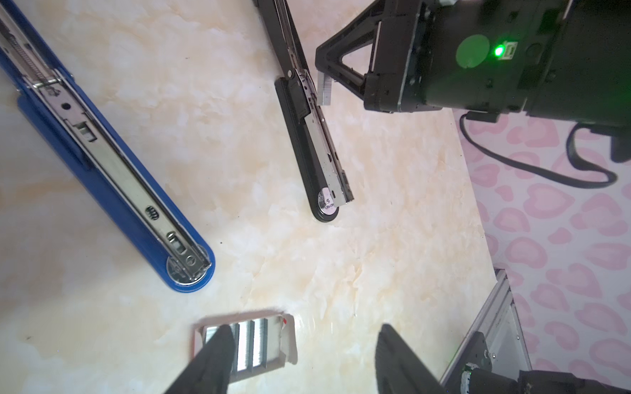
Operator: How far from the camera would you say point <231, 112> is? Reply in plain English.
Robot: Close to 220 millimeters.
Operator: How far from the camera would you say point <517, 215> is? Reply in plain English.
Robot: Close to 569 millimeters.
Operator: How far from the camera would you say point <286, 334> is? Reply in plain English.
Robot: Close to 213 millimeters.
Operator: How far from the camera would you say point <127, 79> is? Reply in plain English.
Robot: Close to 172 millimeters.
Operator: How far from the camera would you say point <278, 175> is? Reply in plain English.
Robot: Close to 241 millimeters.
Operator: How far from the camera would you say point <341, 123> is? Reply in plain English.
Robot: Close to 315 millimeters.
